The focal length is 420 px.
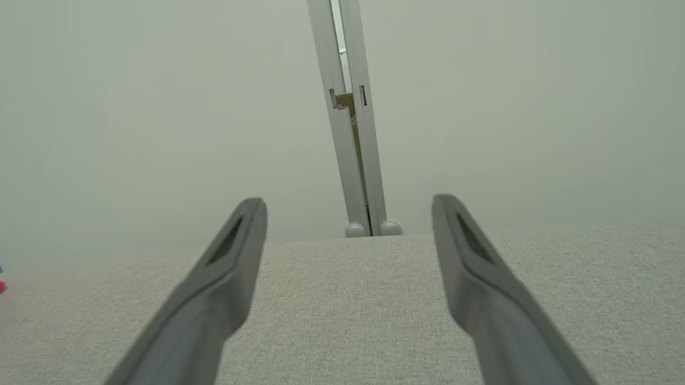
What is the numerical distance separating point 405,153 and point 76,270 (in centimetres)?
53.5

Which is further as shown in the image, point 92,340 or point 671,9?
point 671,9

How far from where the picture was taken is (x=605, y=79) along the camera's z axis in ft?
2.066

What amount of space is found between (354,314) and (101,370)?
0.218 m

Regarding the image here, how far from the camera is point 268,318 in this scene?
37.6 centimetres

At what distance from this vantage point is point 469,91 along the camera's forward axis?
0.677 metres

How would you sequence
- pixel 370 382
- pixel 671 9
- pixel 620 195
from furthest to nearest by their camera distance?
pixel 620 195
pixel 671 9
pixel 370 382

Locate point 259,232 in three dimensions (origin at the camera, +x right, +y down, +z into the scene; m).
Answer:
(-0.020, 0.010, 0.103)

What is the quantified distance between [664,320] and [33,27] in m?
1.048

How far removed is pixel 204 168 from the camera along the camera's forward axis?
826 mm

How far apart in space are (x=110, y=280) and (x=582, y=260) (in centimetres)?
51.8

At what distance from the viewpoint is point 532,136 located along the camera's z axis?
686 millimetres

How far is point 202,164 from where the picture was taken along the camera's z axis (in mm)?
825

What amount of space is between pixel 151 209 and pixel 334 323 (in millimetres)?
678

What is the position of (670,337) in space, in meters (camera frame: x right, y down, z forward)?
(0.228, 0.101, 0.290)

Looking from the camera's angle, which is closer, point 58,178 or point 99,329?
point 99,329

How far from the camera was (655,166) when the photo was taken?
667 mm

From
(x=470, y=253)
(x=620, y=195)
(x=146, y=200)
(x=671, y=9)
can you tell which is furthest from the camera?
(x=146, y=200)

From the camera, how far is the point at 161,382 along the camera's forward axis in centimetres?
6.5

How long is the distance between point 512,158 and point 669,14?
29.6cm

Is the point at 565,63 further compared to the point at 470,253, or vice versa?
the point at 565,63

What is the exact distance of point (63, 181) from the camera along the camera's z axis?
908 mm

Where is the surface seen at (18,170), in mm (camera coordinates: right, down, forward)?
(-740, -50, 920)
